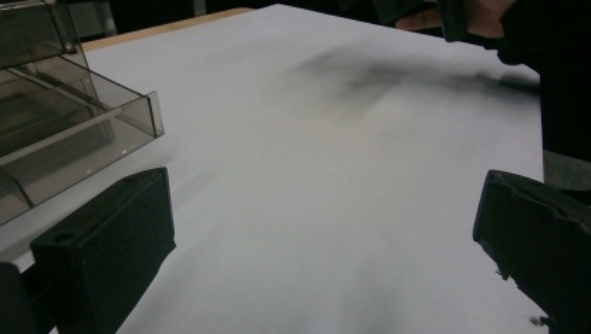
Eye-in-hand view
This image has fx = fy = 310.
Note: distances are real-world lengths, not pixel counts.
The distance separating the spot at [355, 134] and the spot at [561, 198] is roughly 212 millimetres.
The distance separating the spot at [230, 122] and the spot at [16, 44] is roughly 148 millimetres.
The distance separating the spot at [348, 26] and the spot at [415, 132] is roughly 349 millimetres.
Looking through the camera, the spot at [561, 198] is about 69 millimetres away.
Of the spot at [16, 44] and the spot at [355, 134], the one with the larger depth is the spot at [355, 134].
The z-distance from the camera to the spot at [348, 26] is 555 millimetres.
In camera coordinates, the spot at [230, 122] has a depth of 279 millimetres.
